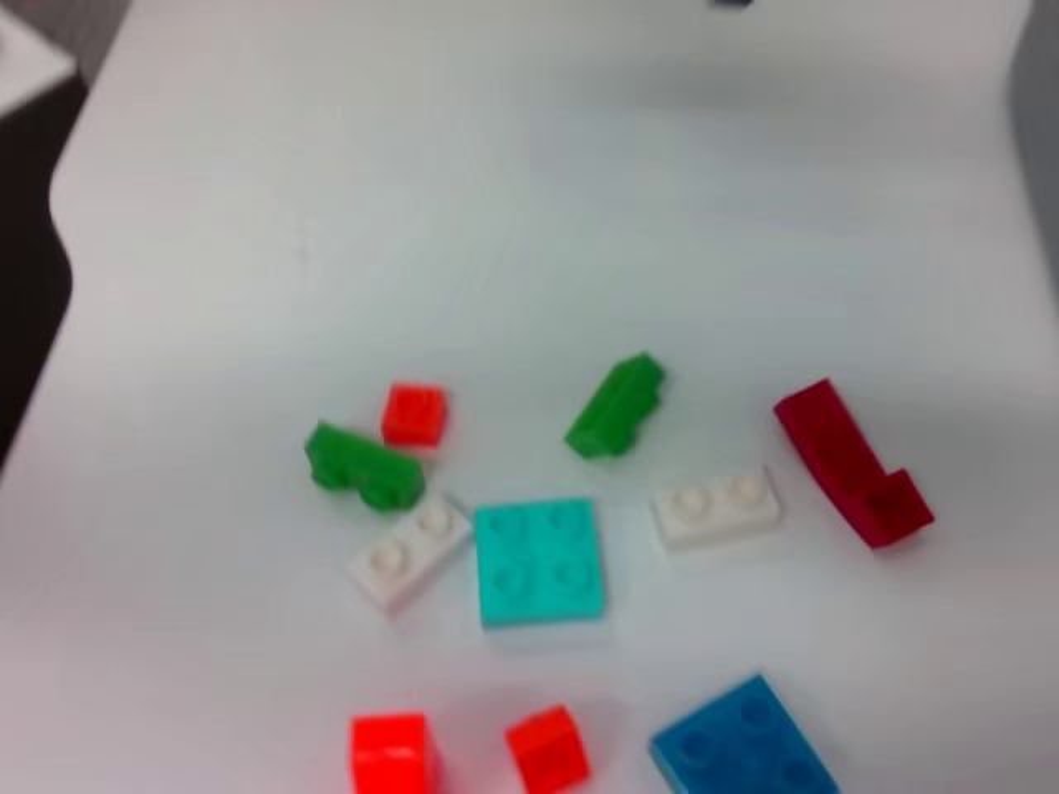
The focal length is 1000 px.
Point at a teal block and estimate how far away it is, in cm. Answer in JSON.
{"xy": [538, 546], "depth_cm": 26.2}
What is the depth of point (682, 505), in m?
0.270
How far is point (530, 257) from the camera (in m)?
0.329
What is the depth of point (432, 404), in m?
0.288
